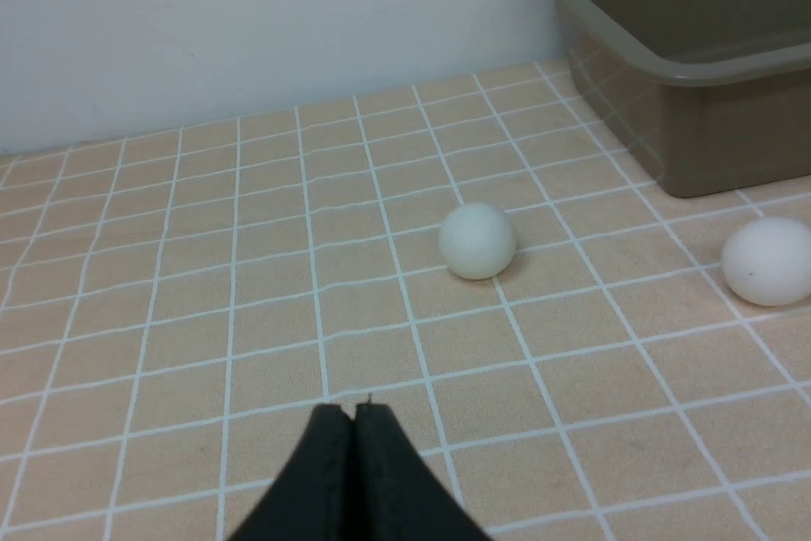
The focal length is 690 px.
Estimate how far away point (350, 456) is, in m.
0.095
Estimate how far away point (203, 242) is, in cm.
43.3
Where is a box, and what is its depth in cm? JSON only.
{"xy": [687, 72], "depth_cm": 31.3}
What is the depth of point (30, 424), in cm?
33.7
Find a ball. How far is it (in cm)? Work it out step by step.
Location: (477, 241)
Edges: (469, 202), (485, 279)
Apparent size = sqrt((485 - 469)**2 + (279 - 202)**2) = 79 px
Physical size ~ 4.0 cm
Depth = focal length * physical size / apparent size = 690 * 4.0 / 79 = 34.9 cm
